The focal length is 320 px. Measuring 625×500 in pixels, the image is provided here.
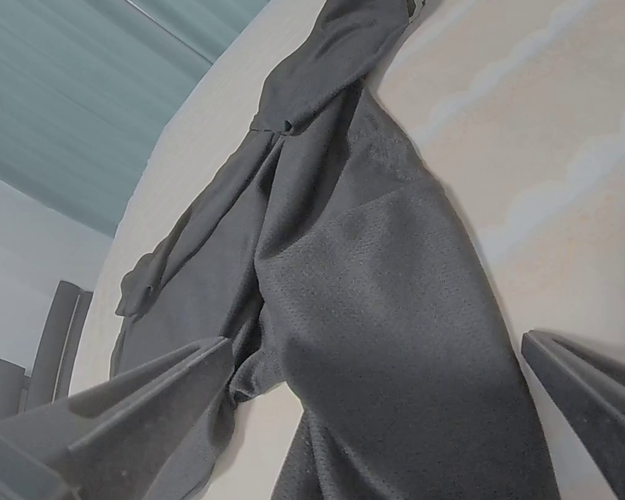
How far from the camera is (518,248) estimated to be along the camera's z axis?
0.319ft

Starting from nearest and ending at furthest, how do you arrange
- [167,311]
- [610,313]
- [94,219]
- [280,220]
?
[610,313] < [280,220] < [167,311] < [94,219]

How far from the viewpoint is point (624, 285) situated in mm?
66

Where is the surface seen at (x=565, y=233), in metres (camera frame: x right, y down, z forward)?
(0.083, -0.002, 0.085)

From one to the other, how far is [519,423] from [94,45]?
6.495 feet

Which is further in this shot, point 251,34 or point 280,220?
point 251,34

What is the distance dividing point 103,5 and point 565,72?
6.079ft

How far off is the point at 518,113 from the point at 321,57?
0.174m

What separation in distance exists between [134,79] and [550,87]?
1895mm

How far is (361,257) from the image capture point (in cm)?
12.9

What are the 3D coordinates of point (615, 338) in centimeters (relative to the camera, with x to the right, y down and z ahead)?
(8.3, 3.0, 6.5)

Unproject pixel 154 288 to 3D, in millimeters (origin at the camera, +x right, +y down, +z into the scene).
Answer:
(-183, 49, 362)

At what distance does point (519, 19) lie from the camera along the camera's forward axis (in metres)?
0.121

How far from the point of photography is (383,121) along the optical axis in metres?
0.168

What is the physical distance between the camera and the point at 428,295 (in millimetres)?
111

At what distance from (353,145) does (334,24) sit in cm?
12.6

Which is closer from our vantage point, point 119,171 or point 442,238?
point 442,238

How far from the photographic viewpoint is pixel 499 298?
0.320ft

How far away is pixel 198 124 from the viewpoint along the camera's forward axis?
0.673m

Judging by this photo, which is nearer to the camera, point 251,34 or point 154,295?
point 154,295

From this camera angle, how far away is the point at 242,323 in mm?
198

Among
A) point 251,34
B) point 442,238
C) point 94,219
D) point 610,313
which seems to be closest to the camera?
point 610,313

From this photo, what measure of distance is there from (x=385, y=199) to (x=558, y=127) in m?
0.080
